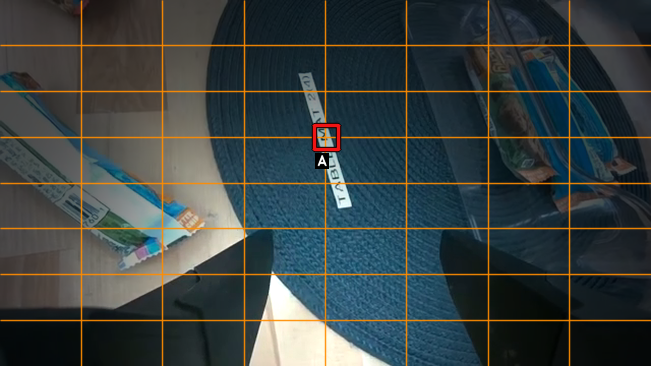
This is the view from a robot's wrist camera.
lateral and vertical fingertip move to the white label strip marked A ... left: 1.0 cm, then up: 1.1 cm
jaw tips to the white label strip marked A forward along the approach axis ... 10.8 cm
